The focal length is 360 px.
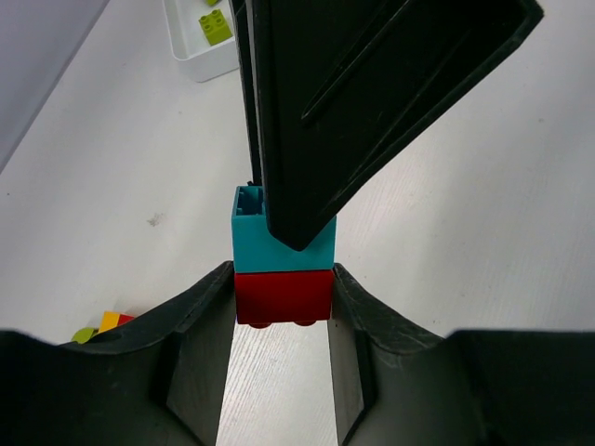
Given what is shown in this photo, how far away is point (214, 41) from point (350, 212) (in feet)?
0.941

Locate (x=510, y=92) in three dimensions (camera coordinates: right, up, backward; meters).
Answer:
(0.223, 0.140, -0.369)

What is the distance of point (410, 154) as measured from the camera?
0.373m

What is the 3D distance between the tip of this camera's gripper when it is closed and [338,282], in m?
0.038

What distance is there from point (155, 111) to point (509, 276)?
1.439 feet

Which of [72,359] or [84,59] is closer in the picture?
[72,359]

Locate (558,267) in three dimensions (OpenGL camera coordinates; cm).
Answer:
(23.4, -3.4, -31.8)

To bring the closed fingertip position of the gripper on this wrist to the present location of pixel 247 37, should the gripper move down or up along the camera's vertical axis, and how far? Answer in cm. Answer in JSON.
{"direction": "up", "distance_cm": 7.6}

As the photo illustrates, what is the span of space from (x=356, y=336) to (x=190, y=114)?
1.409 feet

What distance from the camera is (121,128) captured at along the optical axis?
1.523 ft

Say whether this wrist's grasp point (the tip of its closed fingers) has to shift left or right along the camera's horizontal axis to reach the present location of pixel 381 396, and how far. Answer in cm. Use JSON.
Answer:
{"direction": "right", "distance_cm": 1.9}

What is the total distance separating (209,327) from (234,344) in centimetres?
28.0

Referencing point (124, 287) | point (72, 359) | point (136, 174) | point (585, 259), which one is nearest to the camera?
point (72, 359)

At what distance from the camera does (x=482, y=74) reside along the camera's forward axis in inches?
3.21

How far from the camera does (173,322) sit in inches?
3.32

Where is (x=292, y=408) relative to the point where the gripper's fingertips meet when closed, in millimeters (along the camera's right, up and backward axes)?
(4, -149, -184)

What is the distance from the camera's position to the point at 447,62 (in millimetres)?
85

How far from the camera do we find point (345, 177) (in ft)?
0.316

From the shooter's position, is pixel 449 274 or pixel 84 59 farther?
pixel 84 59

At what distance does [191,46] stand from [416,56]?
465 mm

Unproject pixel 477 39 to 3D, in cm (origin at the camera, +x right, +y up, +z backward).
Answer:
(4.2, 4.3, -8.1)

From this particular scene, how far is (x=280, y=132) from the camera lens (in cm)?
8.9

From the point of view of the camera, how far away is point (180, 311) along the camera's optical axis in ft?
0.301

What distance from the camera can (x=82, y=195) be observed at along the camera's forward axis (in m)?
0.449

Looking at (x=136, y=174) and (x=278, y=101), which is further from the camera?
(x=136, y=174)

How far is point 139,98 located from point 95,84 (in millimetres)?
82

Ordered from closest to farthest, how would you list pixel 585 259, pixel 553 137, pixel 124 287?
pixel 585 259 → pixel 553 137 → pixel 124 287
